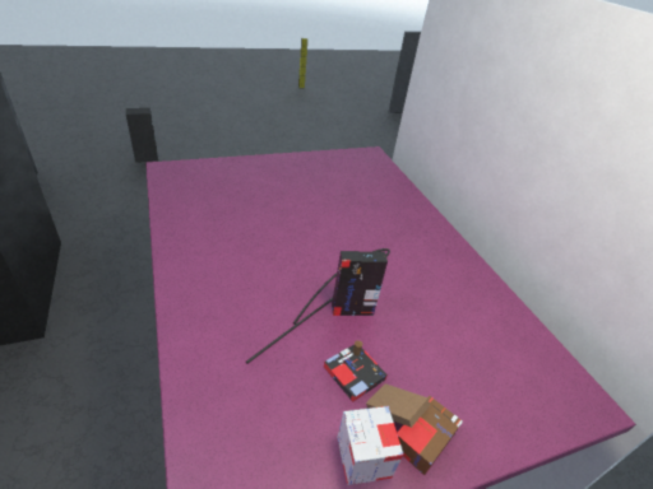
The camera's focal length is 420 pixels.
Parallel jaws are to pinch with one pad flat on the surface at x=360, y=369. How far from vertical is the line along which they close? 0 degrees
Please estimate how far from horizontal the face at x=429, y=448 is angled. 0 degrees
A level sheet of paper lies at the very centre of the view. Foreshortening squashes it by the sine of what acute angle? 39 degrees
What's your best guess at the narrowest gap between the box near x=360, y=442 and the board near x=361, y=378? 5.6 cm
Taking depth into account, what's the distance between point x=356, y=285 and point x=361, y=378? 17.7 cm
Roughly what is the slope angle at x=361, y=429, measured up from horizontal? 0 degrees
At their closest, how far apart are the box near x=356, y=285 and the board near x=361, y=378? 8.1 cm
